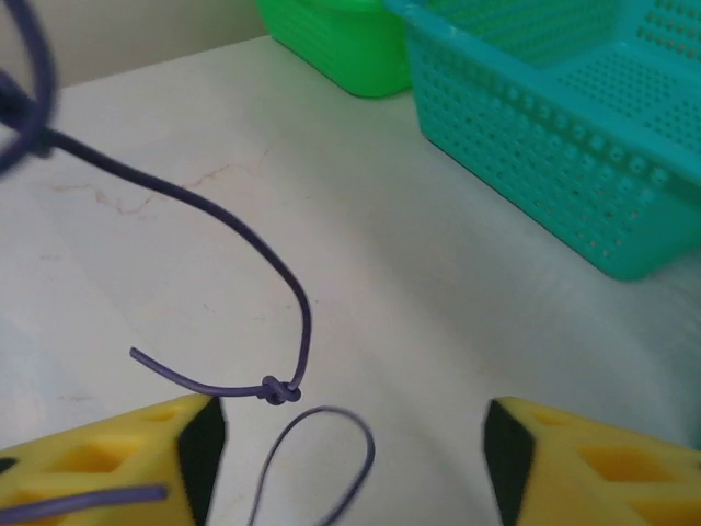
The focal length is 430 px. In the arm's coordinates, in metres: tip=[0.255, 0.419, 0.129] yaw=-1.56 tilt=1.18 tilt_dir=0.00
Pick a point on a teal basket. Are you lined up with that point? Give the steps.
Teal basket: pixel (565, 101)
Where the gripper would land, going straight down: (343, 519)
Gap right in the picture ≈ 0.095 m
Gap up in the picture ≈ 0.146 m
Picture right, in the arm's axes = (cos(yaw), sin(yaw)) = (cos(-1.56), sin(-1.56)) = (0.011, -1.000)
Picture up, in the arm's axes = (-sin(yaw), cos(yaw)) = (1.000, 0.011)
Move = gap right × picture right + gap up × picture up = 0.095 × (0.011, -1.000) + 0.146 × (1.000, 0.011) = (0.147, -0.093) m
Goal = tip + move = (0.255, 0.419) + (0.147, -0.093) = (0.402, 0.326) m
Length of the move = √(0.147² + (-0.093)²) = 0.174 m
Lined up (within 0.02 m)? 0.174 ≥ 0.02, so no
